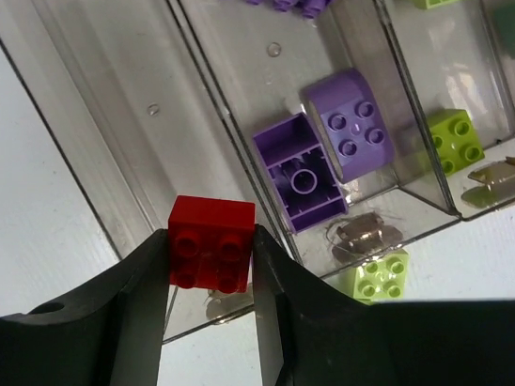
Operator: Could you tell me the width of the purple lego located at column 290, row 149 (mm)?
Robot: 30mm
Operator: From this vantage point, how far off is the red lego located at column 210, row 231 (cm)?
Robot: About 13.3cm.
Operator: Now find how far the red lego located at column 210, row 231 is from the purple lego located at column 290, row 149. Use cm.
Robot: I'd say 8.0cm.
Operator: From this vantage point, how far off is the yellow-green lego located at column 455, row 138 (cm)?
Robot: I'd estimate 20.6cm.
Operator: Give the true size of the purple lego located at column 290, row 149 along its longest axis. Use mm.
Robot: I'd say 59mm.
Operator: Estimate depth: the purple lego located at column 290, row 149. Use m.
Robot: Depth: 0.192m.
